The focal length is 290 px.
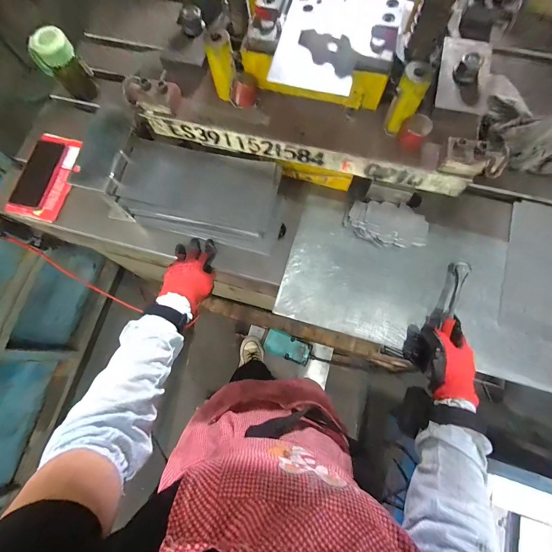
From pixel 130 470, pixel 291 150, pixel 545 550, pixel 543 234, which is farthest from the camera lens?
pixel 545 550

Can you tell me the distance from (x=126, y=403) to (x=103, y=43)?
832 millimetres

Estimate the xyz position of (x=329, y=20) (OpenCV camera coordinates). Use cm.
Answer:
(8.3, -39.5, 45.3)

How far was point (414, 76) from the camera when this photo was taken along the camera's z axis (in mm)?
409

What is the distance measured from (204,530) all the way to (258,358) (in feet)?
3.59

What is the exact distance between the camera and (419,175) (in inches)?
19.39

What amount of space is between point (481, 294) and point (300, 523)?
53.8 cm

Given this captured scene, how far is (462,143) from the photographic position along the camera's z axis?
434mm

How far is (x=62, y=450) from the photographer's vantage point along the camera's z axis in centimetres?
28.4

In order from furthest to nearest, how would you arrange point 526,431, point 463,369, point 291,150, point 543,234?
point 526,431, point 543,234, point 291,150, point 463,369

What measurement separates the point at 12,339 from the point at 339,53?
142.2 centimetres

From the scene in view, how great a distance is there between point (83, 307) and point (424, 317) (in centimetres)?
152.7

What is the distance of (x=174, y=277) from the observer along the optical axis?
49.2 centimetres

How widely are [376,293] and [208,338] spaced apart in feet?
4.04

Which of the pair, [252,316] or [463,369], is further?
[252,316]

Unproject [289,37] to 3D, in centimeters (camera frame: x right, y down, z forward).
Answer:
(2.0, -35.9, 44.1)

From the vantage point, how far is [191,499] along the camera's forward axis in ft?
0.69

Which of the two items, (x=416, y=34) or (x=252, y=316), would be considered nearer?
(x=416, y=34)

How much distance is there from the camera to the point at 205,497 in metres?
0.21

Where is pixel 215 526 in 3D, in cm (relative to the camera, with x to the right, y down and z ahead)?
(-3.9, 16.2, 19.0)

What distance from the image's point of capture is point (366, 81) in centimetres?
47.1

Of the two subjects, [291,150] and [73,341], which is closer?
[291,150]

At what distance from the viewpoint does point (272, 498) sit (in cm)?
21.2
